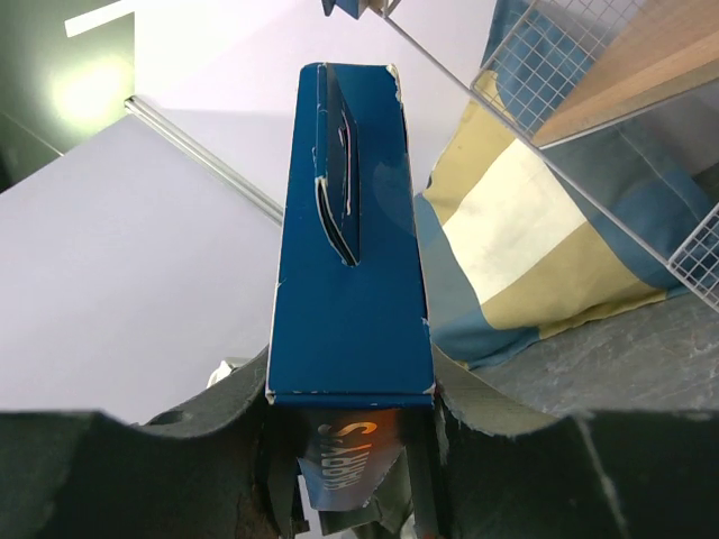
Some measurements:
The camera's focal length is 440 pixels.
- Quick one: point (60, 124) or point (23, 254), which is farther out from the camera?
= point (60, 124)
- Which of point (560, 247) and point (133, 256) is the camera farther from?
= point (133, 256)
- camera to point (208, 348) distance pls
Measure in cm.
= 91.2
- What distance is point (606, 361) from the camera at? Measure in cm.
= 49.5
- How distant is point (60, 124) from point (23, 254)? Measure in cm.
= 117.4
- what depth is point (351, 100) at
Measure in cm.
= 13.4
